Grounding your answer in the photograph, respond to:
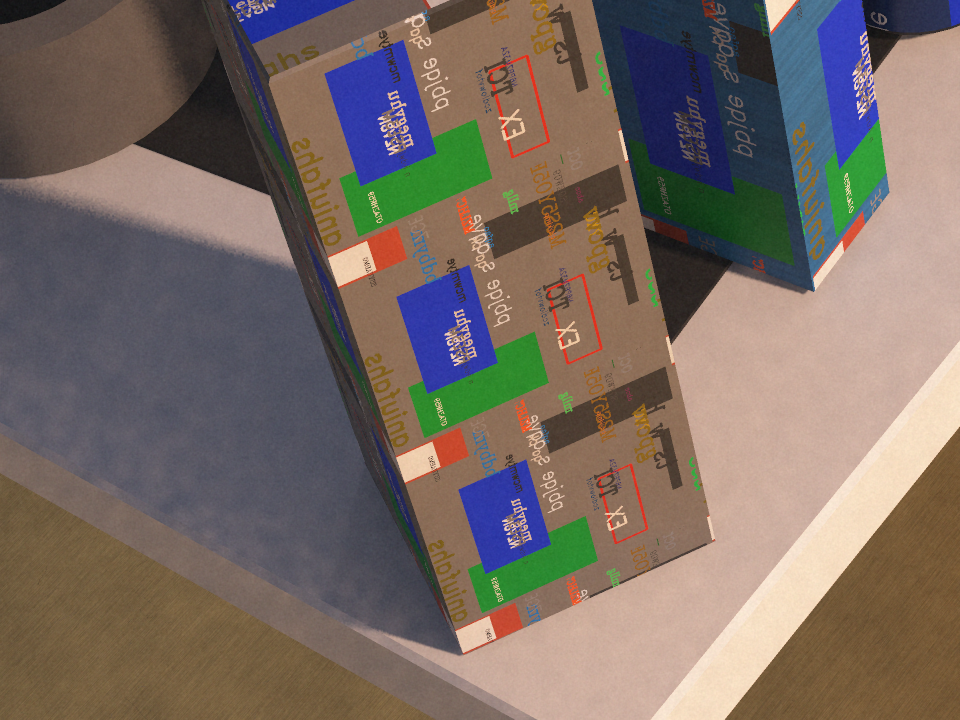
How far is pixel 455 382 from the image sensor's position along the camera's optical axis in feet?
2.38

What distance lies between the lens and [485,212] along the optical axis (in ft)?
2.28

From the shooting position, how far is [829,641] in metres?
1.68

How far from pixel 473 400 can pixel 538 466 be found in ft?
0.11

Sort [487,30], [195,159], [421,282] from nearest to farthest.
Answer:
1. [487,30]
2. [421,282]
3. [195,159]

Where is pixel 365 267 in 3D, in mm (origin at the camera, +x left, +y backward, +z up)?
(25, -691, 20)

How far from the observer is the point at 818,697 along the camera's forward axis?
5.451 ft

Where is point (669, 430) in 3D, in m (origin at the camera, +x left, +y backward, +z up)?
(-0.045, -0.767, -0.017)

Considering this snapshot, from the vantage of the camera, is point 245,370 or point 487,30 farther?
point 245,370

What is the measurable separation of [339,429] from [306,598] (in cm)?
5.4

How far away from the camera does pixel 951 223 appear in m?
0.86

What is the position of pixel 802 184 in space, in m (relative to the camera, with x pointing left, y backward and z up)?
(-0.082, -0.820, 0.045)

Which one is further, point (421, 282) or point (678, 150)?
point (678, 150)

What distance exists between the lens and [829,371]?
832 millimetres

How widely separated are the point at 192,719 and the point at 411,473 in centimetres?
101.1

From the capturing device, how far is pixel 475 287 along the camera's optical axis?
2.323 feet

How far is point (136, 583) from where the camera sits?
5.898ft

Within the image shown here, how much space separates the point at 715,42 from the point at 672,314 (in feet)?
0.29

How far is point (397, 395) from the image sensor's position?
0.72 m

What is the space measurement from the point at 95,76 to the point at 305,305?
94mm

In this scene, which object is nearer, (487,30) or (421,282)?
(487,30)

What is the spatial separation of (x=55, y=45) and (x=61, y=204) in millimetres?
51

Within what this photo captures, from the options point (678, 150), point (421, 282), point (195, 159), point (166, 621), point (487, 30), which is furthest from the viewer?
point (166, 621)
